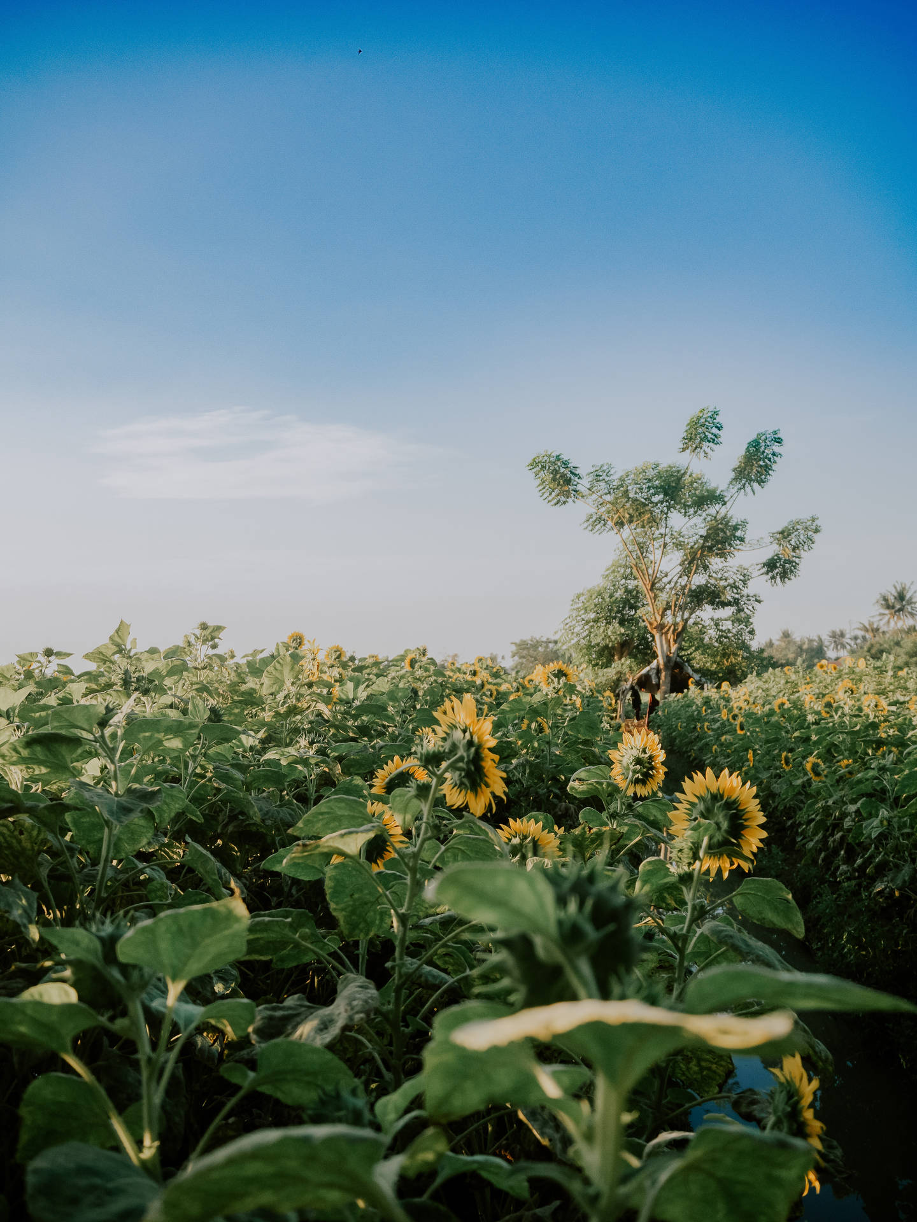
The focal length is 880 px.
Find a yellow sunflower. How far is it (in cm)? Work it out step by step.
Pixel: (797, 1110)
Edges: (785, 1057), (817, 1191)
Apparent span = √((817 − 785)² + (1191 − 1057)²) = 138 px
Actual span ≈ 17.0 cm
Distance = focal length × actual span / apparent span = 880 × 17.0 / 138 = 108.4 cm
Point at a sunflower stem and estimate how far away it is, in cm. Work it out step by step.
Pixel: (688, 924)
Edges: (675, 1000), (704, 836)
Apparent span = √((704 − 675)² + (1000 − 836)²) = 167 px
Actual span ≈ 23.5 cm
Distance = focal length × actual span / apparent span = 880 × 23.5 / 167 = 123.8 cm
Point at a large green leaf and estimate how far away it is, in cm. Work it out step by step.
Pixel: (621, 1033)
Edges: (453, 1033), (788, 1033)
Apparent span = 788 − 453 = 335 px
Actual span ≈ 20.2 cm
Distance = focal length × actual span / apparent span = 880 × 20.2 / 335 = 53.1 cm
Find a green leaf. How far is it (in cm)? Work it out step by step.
Pixel: (292, 1072)
Edges: (220, 1070), (352, 1074)
Apparent span = √((352 − 220)² + (1074 − 1070)²) = 132 px
Actual span ≈ 12.0 cm
Distance = focal length × actual span / apparent span = 880 × 12.0 / 132 = 80.0 cm
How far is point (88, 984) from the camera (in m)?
0.792
